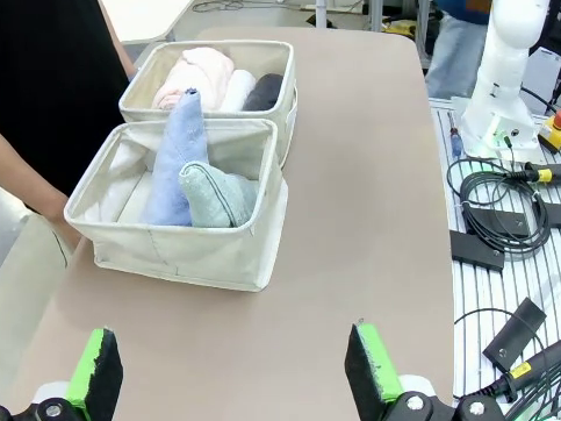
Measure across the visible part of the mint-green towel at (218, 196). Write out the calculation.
Physical size ≈ 7.1 cm
Endpoints: (218, 169), (218, 227)
Apparent size = 227 - 169 = 58 px
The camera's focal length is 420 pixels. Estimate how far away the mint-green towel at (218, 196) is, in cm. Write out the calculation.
Depth = focal length · physical size / apparent size = 420 · 7.1 / 58 = 51.4 cm
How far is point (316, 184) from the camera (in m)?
0.694
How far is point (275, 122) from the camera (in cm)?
63.8
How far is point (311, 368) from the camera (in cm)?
50.6
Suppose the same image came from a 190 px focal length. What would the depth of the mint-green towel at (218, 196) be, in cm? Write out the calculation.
Depth = focal length · physical size / apparent size = 190 · 7.1 / 58 = 23.3 cm
